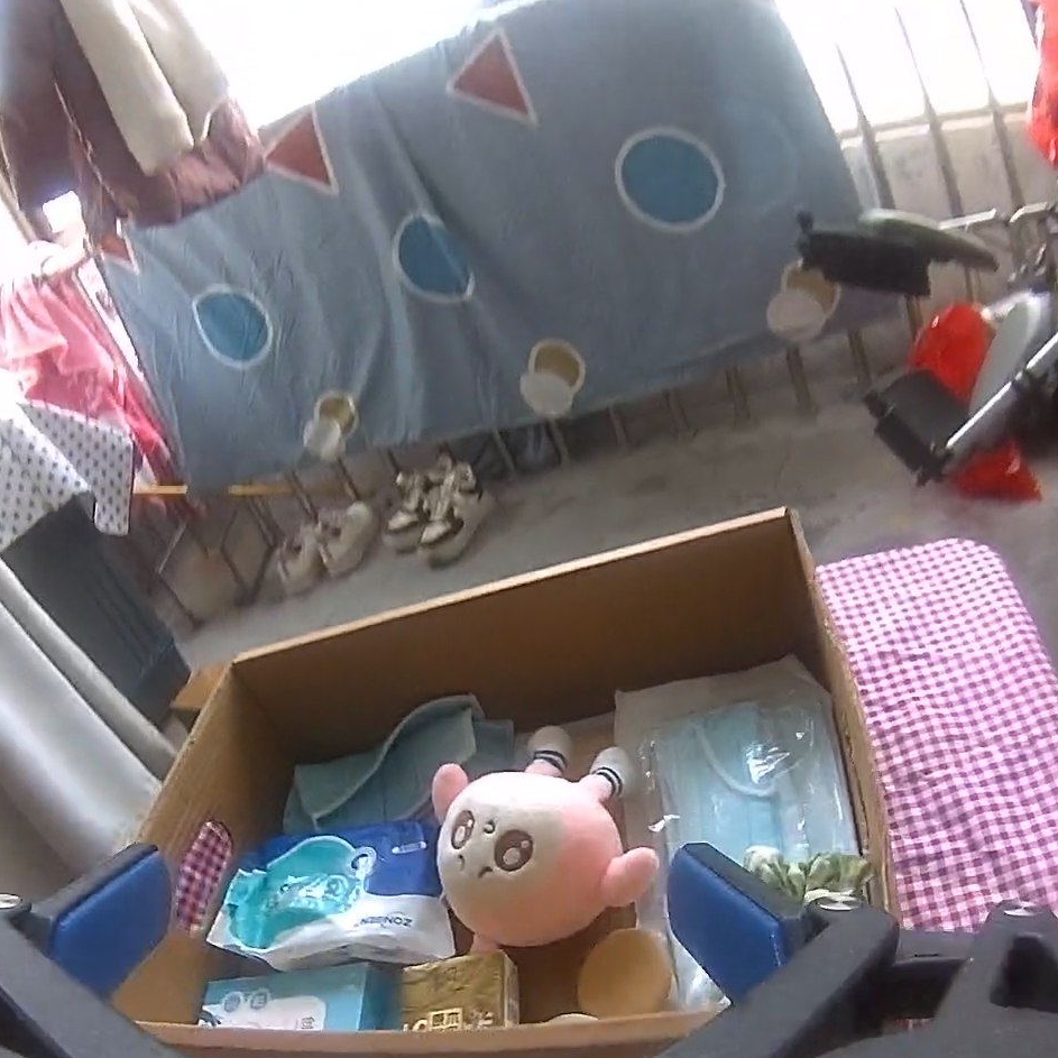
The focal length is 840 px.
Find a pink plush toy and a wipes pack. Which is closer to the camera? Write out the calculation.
Pink plush toy: at (536, 863), depth: about 35.8 cm
Wipes pack: at (356, 894), depth: about 42.5 cm
Compare the depths: 35.8 < 42.5
Closer: pink plush toy
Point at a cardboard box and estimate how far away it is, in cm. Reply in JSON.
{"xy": [717, 600], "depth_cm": 42.7}
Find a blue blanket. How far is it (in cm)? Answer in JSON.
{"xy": [542, 215], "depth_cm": 145.9}
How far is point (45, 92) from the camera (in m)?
1.021
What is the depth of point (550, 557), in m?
1.589
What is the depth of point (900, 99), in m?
1.109
